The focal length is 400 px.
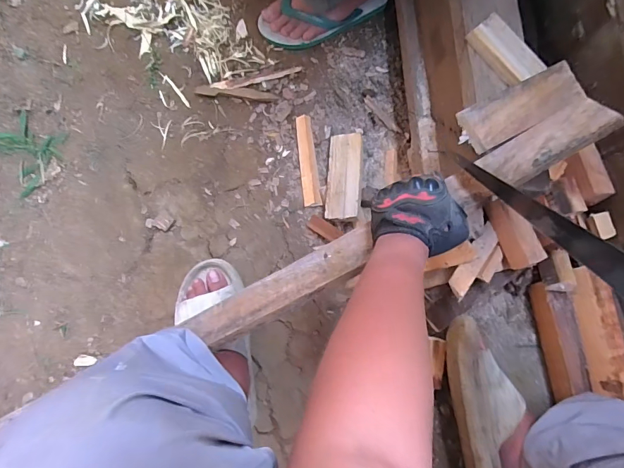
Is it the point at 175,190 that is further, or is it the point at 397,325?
the point at 175,190

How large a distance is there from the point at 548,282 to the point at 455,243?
0.286 m

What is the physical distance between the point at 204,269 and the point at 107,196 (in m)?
0.253

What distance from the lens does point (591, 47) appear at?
25.82 inches

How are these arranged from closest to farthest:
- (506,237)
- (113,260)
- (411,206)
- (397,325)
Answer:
1. (397,325)
2. (411,206)
3. (506,237)
4. (113,260)

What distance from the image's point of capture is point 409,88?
0.699 metres

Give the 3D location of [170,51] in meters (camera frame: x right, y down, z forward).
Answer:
(-0.283, -0.364, 0.800)

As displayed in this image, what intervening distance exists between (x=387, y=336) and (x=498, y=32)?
1.589 feet

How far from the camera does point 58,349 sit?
719 mm

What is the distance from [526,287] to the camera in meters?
0.685

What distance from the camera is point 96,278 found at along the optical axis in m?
0.741

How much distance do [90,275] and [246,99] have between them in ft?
1.452

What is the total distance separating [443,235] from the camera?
444 millimetres

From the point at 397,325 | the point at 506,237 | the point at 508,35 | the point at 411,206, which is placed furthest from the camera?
the point at 506,237

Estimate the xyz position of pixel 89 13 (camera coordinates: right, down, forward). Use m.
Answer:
(-0.446, -0.444, 0.807)

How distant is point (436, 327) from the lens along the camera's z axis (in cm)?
66.7

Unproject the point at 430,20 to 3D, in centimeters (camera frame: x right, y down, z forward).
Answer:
(20.9, -37.6, 69.2)

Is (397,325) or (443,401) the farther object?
(443,401)

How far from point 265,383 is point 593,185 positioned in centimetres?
63.6

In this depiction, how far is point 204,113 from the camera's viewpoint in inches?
31.22

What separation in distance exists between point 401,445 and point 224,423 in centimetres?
12.2

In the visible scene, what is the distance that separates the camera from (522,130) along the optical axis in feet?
1.684

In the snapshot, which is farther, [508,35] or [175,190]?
[175,190]
